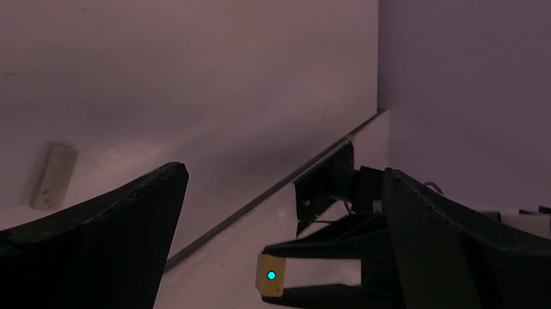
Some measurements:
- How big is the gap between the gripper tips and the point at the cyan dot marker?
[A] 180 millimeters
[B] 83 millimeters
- [B]
